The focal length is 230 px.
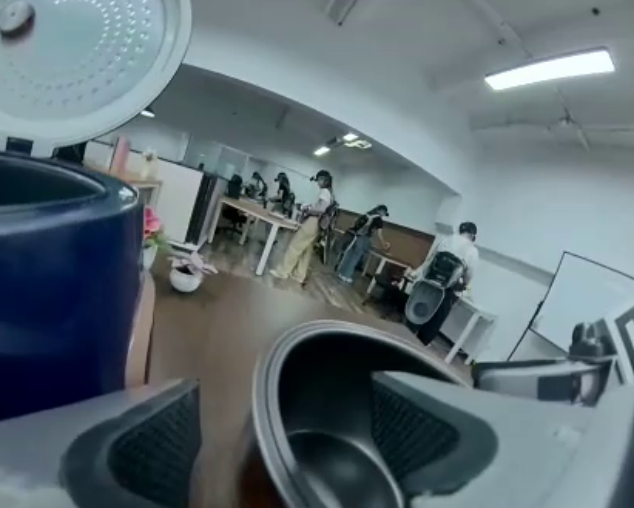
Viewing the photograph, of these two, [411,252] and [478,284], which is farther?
[411,252]

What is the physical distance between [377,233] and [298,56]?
10.971 ft

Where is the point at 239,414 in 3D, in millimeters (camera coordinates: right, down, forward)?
(-83, 184, 223)

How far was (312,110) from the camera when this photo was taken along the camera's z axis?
2532 mm

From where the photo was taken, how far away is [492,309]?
8.703 ft

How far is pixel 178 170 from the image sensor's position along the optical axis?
2219mm

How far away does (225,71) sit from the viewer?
82.35 inches

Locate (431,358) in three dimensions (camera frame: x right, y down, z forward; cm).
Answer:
(12.6, 11.2, 23.2)

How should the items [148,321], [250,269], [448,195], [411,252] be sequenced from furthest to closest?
[411,252], [448,195], [250,269], [148,321]

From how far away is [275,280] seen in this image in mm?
2880

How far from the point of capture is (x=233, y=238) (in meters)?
3.950

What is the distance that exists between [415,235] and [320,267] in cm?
189.8

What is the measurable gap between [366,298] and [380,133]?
2.435m

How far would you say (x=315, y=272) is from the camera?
401.1cm

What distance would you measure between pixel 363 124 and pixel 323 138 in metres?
2.804

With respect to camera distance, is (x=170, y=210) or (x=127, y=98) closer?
(x=127, y=98)

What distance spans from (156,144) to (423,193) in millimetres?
5984

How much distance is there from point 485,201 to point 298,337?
3.921 m

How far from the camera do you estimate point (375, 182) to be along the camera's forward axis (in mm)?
5506

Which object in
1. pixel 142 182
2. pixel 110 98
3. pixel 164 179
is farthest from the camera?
pixel 164 179

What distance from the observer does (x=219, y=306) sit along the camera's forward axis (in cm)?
42.4

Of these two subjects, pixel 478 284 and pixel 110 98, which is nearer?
pixel 110 98

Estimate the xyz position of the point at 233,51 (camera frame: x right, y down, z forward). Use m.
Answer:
(-0.859, -2.309, 2.046)
